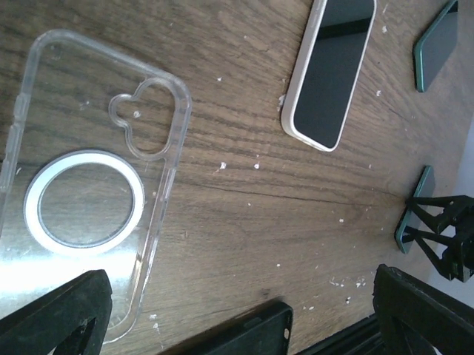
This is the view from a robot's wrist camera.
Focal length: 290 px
From the wrist camera's view, which side of the teal-edged phone at x=433, y=48 faces away from the gripper: left or right?
=> right
Pushing it toward the image centre, which direction does the teal-edged phone at x=433, y=48 go: right or left?
=> left
To slide the case at x=91, y=99 to the nearest side edge of the photo, which way should it move, left or right?
=> left
If the robot grabbed at the view's centre and missed the case at x=91, y=99, on which side of the case at x=91, y=99 did that attempt land, left or right?
=> right
